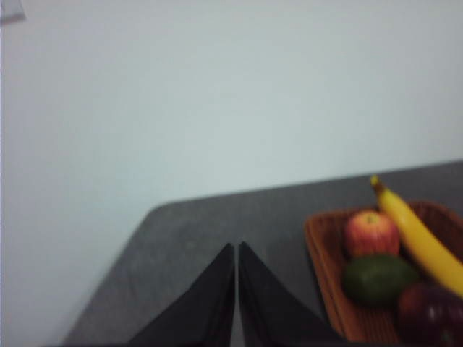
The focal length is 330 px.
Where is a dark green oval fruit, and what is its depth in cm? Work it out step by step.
Pixel: (375, 280)
Edge pixels: (354, 299), (397, 257)
Size in pixels = √((397 − 354)² + (299 − 257)²) = 60 px
Physical size ≈ 6.7 cm
Distance = focal length × physical size / size in pixels = 330 × 6.7 / 60 = 36.9 cm
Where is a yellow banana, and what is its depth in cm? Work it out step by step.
Pixel: (423, 246)
Edge pixels: (406, 247), (427, 227)
Size in pixels = √((427 − 406)² + (247 − 227)²) = 29 px
Physical size ≈ 3.7 cm
Distance = focal length × physical size / size in pixels = 330 × 3.7 / 29 = 42.1 cm
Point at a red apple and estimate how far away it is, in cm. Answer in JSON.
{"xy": [370, 231], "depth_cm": 40.5}
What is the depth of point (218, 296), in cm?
8.5
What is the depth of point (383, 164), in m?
0.740
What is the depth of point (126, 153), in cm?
73.7
